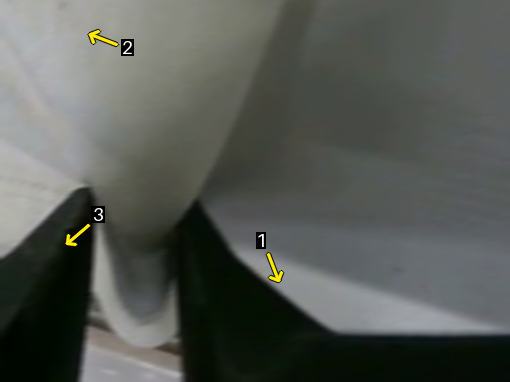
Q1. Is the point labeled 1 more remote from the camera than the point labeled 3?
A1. No

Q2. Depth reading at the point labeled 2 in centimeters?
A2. 11.2

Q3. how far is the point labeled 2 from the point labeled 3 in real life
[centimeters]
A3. 3.5

